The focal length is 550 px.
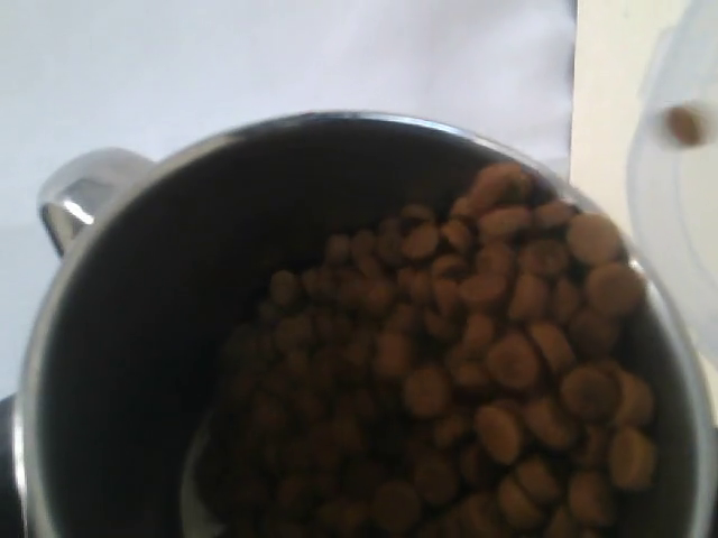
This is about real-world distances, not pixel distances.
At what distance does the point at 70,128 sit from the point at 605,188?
0.336 meters

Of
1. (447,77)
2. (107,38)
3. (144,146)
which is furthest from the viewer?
(447,77)

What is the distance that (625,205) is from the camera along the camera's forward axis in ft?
1.210

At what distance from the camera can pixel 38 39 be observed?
280mm

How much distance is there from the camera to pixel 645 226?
354 millimetres

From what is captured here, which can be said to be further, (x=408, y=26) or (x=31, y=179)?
(x=408, y=26)

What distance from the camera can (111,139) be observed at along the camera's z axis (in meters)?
0.306

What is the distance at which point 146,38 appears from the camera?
11.57 inches

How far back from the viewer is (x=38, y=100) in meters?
0.290

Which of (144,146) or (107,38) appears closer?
(107,38)

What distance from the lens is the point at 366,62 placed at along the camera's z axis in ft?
1.079

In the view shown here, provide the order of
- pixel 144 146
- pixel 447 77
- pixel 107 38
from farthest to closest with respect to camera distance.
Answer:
1. pixel 447 77
2. pixel 144 146
3. pixel 107 38

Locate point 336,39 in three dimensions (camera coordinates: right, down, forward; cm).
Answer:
(-1.2, -11.8, 32.0)

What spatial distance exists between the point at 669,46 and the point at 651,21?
0.020 meters

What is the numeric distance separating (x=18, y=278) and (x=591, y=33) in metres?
0.382

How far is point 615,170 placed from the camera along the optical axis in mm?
370

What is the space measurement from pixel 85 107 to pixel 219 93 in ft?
0.228

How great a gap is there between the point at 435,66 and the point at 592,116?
12.2 cm

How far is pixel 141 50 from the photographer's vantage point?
0.295 meters

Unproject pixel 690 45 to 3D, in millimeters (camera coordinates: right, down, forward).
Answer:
(177, -105, 295)

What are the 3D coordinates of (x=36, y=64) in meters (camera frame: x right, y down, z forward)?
(-0.163, -0.092, 0.284)

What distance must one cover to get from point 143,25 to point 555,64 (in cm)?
25.1

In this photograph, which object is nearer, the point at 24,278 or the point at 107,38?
the point at 107,38
